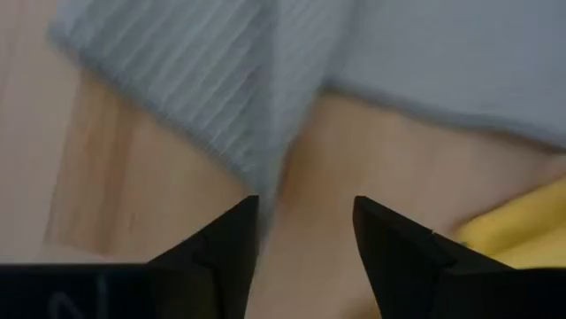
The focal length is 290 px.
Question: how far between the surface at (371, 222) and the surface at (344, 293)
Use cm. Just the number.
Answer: 7.8

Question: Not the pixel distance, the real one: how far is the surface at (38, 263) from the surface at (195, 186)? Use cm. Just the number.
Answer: 7.8

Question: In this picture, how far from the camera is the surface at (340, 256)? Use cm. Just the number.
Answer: 14.5

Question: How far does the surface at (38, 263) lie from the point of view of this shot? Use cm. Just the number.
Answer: 12.7

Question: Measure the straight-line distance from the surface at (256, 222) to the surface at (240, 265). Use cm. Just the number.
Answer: 2.1

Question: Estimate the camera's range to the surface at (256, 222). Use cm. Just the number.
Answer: 9.6

